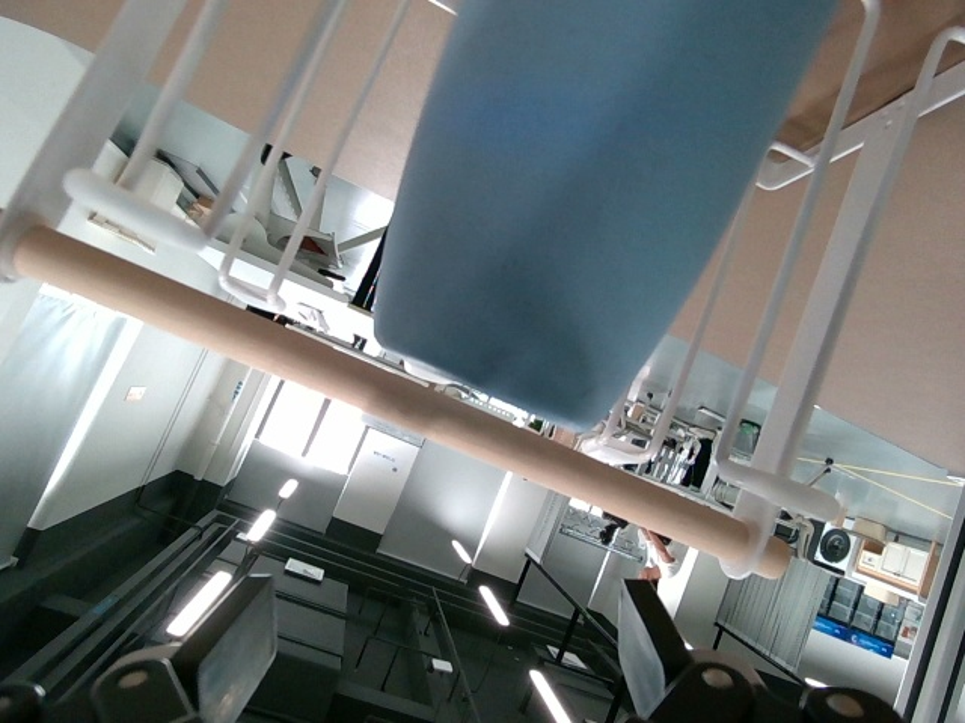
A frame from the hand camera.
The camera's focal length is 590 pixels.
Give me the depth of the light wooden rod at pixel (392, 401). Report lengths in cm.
Around 15.9cm.

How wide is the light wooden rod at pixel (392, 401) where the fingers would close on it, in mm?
Around 12mm.

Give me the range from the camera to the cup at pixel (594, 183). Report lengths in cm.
Around 10.4cm.

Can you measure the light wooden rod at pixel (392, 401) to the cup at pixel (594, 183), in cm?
Around 8.3cm.

